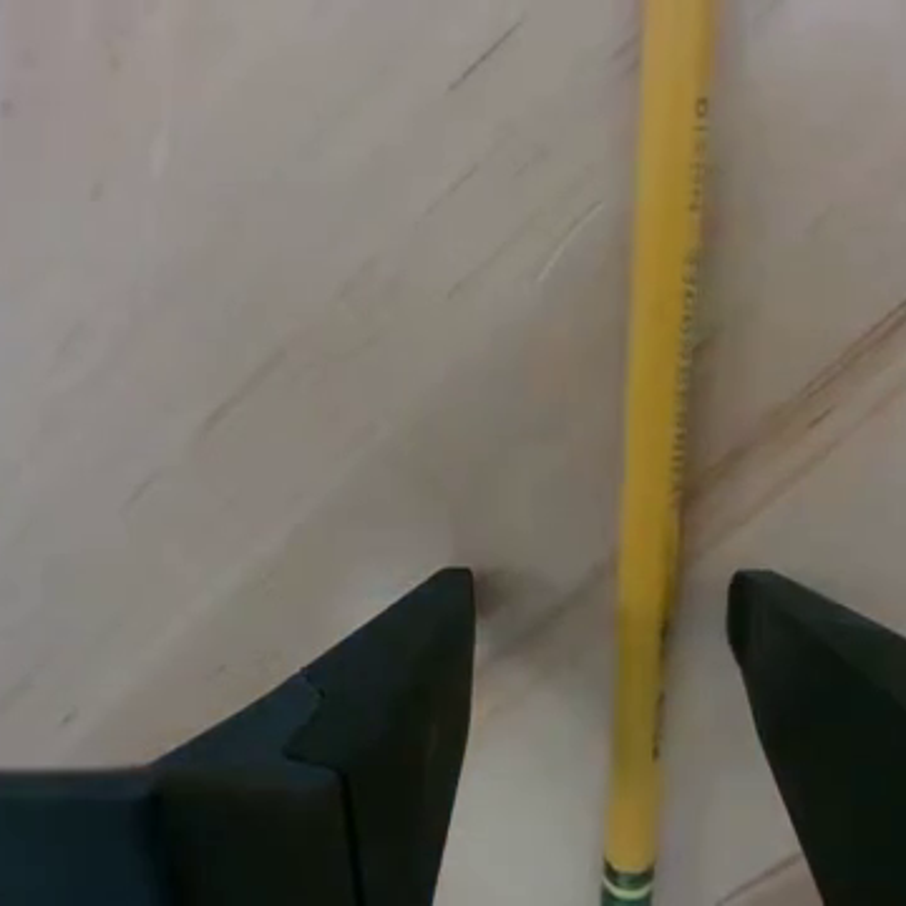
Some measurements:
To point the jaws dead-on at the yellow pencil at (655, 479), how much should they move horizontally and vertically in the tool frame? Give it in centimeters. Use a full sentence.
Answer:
Getting the TCP in line with the yellow pencil at (655, 479) takes 0.4 centimetres right and 2.0 centimetres up.
